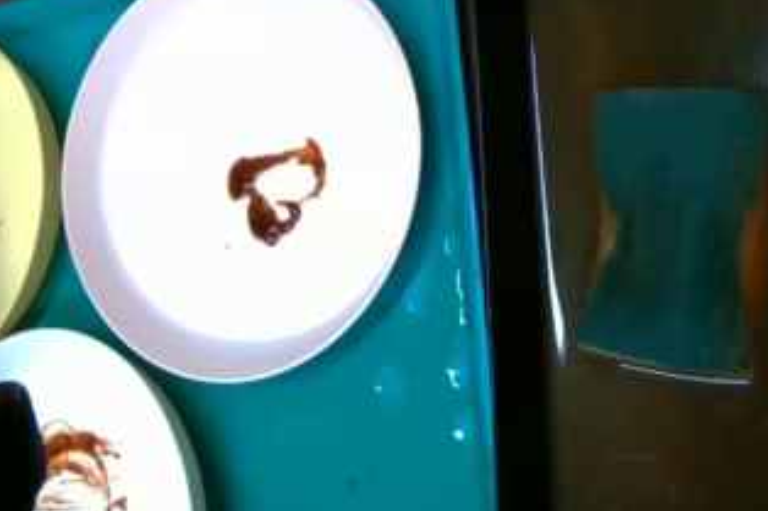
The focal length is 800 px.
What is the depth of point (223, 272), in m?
0.352
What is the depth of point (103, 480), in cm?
36.2
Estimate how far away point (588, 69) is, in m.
0.300
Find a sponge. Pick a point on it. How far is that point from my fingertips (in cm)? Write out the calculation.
Where the fingertips would meet: pixel (412, 430), depth: about 9.5 cm
Sponge: pixel (683, 140), depth: about 25.3 cm
Ahead = object depth - fingertip depth = 25.3 - 9.5 = 15.8 cm
Right of the fingertips: about 8.6 cm
Down from the fingertips: about -3.4 cm
Distance = sqrt(ahead^2 + right^2 + down^2) = sqrt(15.8^2 + 8.6^2 + (-3.4)^2) = 18.3 cm
